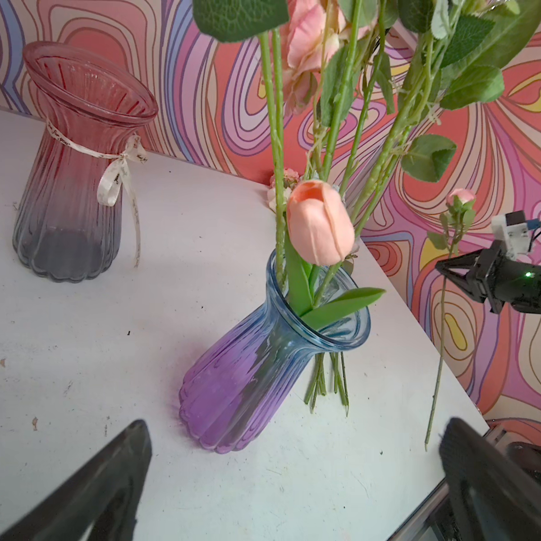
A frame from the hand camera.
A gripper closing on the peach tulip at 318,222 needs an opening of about 3 cm.
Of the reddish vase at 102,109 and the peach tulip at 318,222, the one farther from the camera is the reddish vase.
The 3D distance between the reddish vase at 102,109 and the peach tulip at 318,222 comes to 22 cm.
